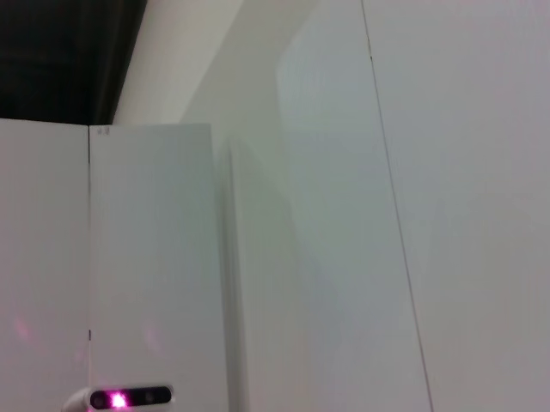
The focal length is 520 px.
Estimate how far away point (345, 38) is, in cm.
95.7
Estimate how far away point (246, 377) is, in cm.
134.4
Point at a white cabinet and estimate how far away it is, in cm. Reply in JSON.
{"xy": [146, 257], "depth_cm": 141.3}
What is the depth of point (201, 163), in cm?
151.1
